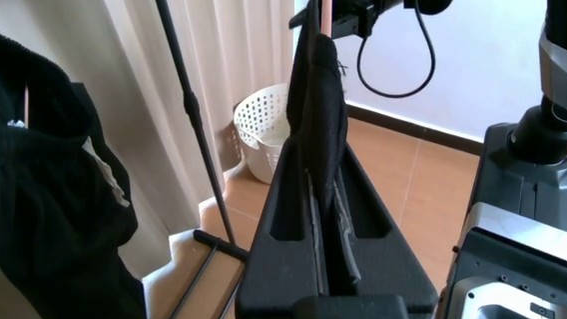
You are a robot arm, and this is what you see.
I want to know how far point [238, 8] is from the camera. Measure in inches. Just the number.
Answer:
45.2
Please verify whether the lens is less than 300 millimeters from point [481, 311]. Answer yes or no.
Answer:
No.
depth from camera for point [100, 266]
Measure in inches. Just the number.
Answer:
16.9
